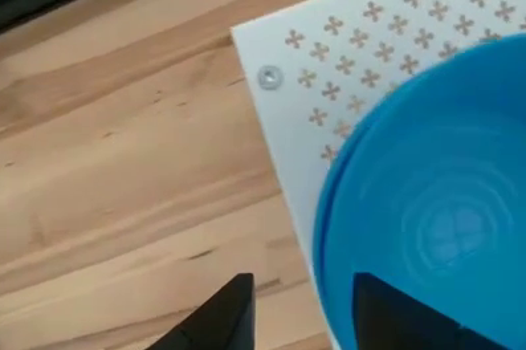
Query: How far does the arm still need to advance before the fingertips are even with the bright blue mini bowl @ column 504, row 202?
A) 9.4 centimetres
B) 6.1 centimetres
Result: B) 6.1 centimetres
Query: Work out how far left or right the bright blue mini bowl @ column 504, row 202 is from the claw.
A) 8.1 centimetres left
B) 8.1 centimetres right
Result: B) 8.1 centimetres right
